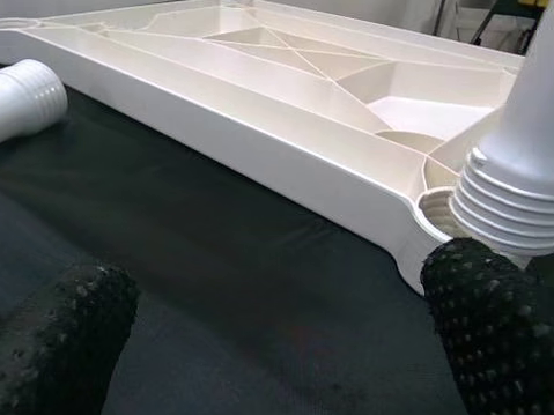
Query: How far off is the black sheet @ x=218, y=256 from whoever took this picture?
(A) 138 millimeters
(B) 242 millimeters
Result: (B)
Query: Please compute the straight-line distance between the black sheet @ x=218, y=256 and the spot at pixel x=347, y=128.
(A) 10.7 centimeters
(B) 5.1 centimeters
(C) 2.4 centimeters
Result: (A)
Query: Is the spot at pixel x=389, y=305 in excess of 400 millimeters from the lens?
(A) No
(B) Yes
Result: (A)
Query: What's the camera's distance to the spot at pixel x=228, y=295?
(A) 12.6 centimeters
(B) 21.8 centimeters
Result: (B)
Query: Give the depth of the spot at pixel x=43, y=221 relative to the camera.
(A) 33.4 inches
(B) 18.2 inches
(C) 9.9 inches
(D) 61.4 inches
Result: (C)
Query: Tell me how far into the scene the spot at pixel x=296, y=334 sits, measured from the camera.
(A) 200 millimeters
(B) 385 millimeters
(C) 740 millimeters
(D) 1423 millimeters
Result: (A)
